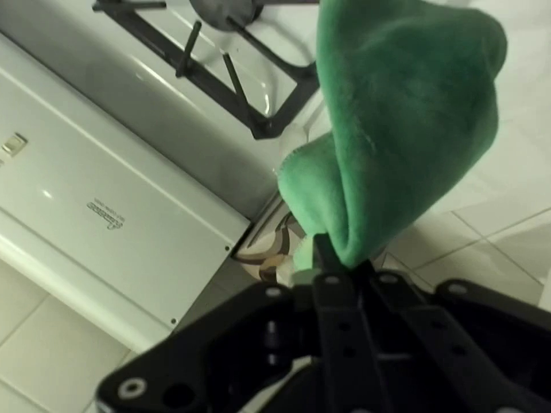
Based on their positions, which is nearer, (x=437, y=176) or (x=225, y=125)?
(x=437, y=176)

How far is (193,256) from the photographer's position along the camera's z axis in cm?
44.8

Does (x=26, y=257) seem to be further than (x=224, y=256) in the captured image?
No

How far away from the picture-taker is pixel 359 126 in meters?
0.158

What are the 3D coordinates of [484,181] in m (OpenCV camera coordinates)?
(0.201, -0.024, 0.414)

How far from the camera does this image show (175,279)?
0.434m

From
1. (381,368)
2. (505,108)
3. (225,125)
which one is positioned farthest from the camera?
(225,125)

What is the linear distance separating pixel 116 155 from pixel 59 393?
0.914 ft

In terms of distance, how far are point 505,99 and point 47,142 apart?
433mm

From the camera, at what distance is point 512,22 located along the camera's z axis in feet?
1.029

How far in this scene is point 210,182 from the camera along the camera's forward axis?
0.613m

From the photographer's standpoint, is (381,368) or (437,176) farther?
(437,176)

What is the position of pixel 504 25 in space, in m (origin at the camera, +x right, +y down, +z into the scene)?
(0.168, -0.134, 0.317)

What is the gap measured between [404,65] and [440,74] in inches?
0.57

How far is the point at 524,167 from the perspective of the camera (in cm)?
38.6

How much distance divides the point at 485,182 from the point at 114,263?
373 mm

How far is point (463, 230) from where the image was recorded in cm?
46.5

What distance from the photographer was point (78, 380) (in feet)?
1.579

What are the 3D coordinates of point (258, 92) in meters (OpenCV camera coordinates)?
(-0.020, -0.133, 0.492)

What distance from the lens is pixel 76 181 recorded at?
16.89 inches

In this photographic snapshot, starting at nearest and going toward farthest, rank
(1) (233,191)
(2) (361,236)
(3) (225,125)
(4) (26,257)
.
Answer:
(2) (361,236) → (4) (26,257) → (3) (225,125) → (1) (233,191)

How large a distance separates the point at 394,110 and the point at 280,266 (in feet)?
0.924

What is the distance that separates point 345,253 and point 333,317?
0.143 ft
